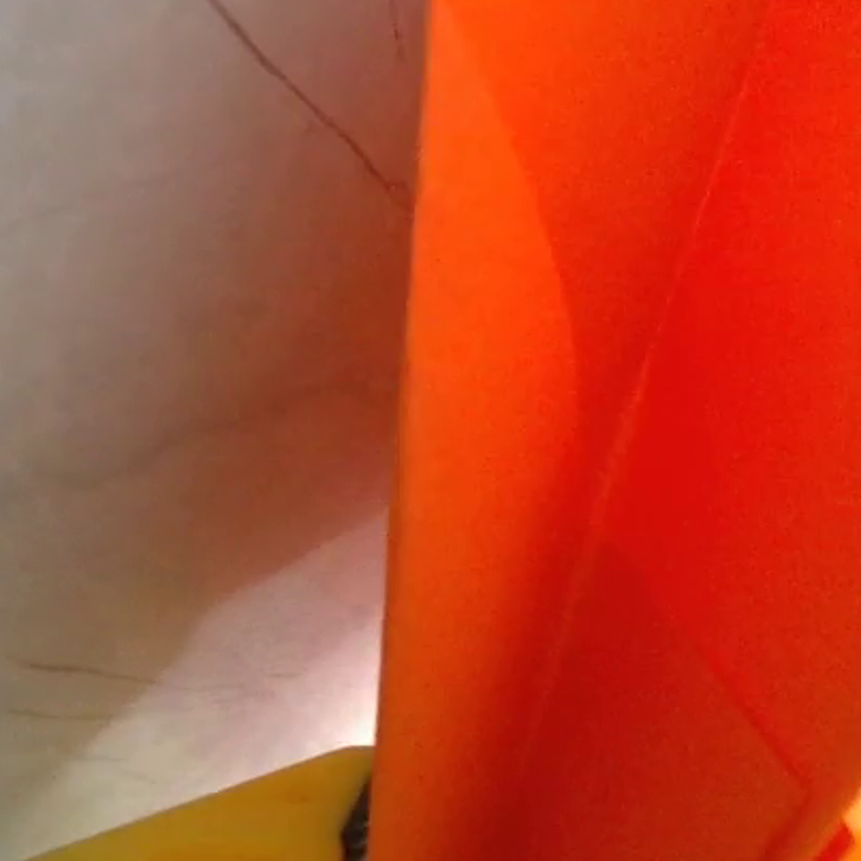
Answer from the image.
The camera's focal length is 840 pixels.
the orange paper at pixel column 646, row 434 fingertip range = 0.050 metres.
